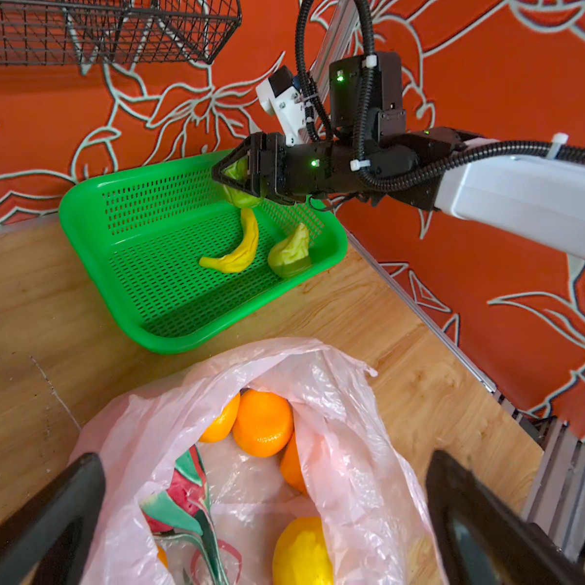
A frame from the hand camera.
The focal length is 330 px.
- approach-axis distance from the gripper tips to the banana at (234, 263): 41.9 cm
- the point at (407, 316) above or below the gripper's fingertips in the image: Above
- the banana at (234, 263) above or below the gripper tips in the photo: Above
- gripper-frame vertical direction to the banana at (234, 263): Down
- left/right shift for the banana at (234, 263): Left: 4.0 cm
